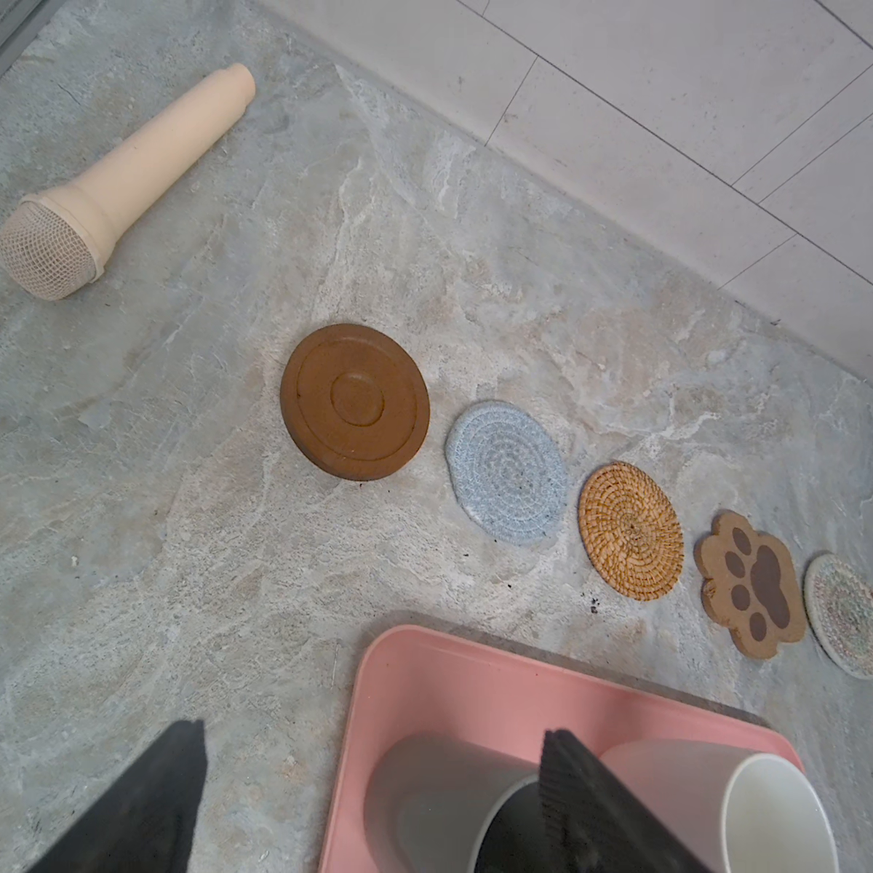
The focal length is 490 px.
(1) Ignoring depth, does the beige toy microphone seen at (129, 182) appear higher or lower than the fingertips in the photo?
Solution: The beige toy microphone seen at (129, 182) is higher in the photo.
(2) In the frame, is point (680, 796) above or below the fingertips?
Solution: Point (680, 796) appears below the fingertips in the frame.
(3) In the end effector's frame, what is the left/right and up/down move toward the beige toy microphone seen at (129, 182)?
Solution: You'd move 15.4cm left and 9.4cm up.
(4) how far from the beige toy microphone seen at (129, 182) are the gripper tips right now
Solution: That's about 33.4cm.
